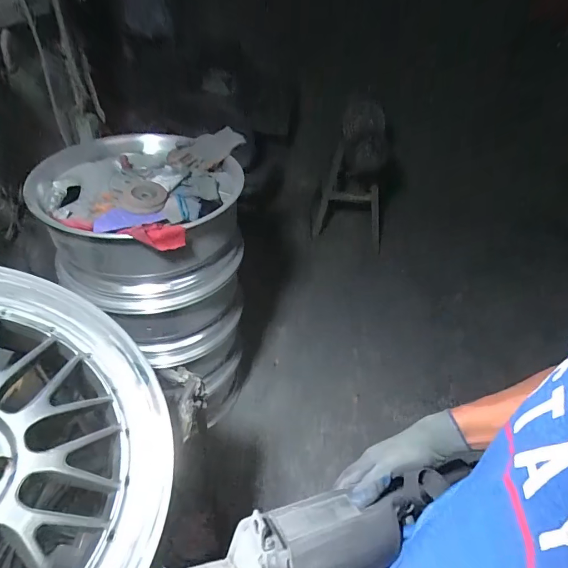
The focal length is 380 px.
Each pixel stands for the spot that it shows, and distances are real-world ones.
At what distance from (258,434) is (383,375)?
563 millimetres

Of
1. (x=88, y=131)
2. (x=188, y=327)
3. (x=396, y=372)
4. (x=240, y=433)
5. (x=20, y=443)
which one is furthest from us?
(x=396, y=372)

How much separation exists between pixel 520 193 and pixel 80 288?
165.0 centimetres

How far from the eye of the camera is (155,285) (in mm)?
898

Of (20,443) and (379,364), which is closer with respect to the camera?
(20,443)

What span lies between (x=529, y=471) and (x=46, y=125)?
1.246m

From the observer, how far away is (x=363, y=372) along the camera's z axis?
1568 millimetres

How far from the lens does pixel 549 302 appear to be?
1735 millimetres

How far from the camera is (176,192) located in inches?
34.72

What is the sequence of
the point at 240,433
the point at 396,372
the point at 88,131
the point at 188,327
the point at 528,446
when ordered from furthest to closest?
the point at 396,372 > the point at 240,433 > the point at 88,131 > the point at 188,327 > the point at 528,446

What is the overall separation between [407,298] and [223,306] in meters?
0.992

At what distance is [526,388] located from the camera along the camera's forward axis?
456 millimetres

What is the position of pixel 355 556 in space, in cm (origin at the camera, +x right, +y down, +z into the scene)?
(8.2, 31.2, 43.7)

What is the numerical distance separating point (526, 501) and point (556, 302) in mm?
1905

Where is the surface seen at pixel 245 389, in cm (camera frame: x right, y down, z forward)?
(-14.3, 39.6, 143.5)

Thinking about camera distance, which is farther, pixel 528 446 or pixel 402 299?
pixel 402 299

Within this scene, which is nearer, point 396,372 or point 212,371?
point 212,371

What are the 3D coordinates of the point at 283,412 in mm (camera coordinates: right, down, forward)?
(-3, 482, 1436)

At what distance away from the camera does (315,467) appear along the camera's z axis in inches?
47.38

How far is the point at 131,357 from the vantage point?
587mm

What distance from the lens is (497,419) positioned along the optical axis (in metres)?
0.461

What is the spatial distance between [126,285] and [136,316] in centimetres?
8.1

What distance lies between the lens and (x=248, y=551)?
41.0 cm
